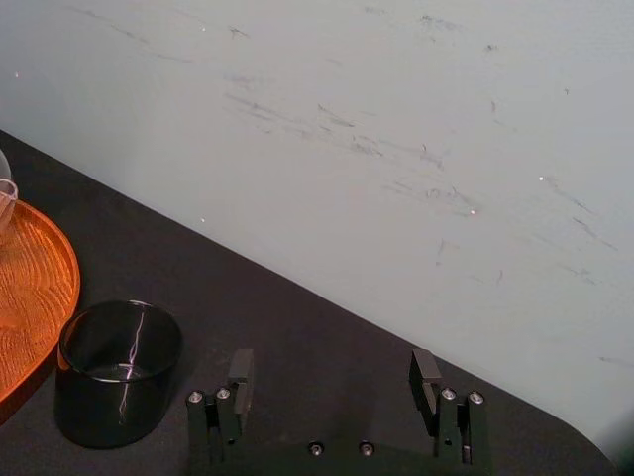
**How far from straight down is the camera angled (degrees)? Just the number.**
65

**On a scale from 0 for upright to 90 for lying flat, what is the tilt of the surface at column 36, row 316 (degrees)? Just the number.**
89

